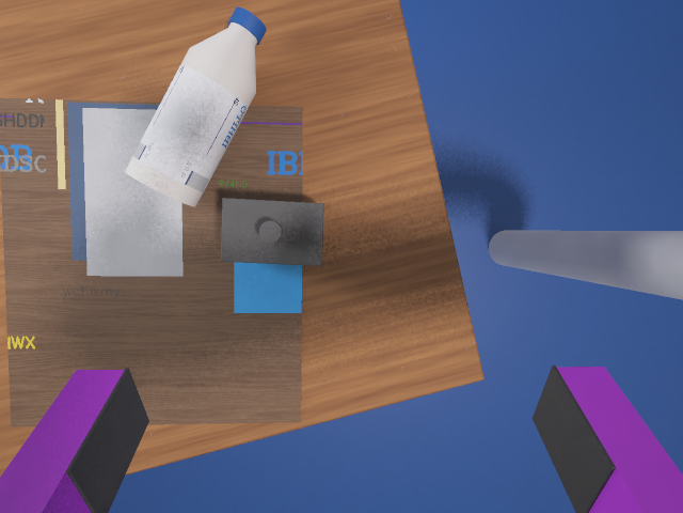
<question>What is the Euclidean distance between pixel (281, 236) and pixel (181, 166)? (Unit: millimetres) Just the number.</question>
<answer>102</answer>
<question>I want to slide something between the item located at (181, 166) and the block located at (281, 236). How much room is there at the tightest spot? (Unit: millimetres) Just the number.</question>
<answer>26</answer>
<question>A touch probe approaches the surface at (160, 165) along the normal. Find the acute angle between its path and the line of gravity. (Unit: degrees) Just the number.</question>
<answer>3</answer>
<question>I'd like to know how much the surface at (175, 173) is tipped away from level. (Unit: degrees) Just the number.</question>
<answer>27</answer>
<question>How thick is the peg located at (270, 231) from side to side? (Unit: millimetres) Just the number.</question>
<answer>17</answer>
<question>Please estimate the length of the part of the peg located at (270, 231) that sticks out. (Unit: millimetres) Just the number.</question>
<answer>20</answer>
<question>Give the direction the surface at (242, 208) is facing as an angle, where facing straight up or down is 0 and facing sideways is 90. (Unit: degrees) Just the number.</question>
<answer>0</answer>
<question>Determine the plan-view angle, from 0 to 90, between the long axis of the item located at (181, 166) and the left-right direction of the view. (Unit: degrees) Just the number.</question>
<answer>61</answer>
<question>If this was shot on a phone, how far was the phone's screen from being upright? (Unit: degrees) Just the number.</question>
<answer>85</answer>
